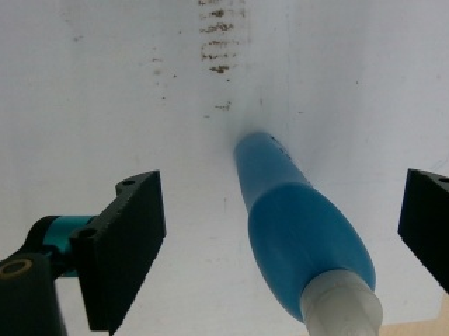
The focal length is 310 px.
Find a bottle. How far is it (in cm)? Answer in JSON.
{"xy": [307, 248], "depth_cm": 13.8}
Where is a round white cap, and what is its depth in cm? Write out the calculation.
Position in the image: (341, 307)
Endpoints: (300, 303), (379, 303)
Size in the image = 379 - 300 = 79 px
Real size ≈ 3.2 cm
Distance = focal length · real size / size in the image = 310 · 3.2 / 79 = 12.6 cm
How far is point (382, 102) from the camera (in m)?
0.296
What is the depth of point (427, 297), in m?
0.375
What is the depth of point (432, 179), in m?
0.091
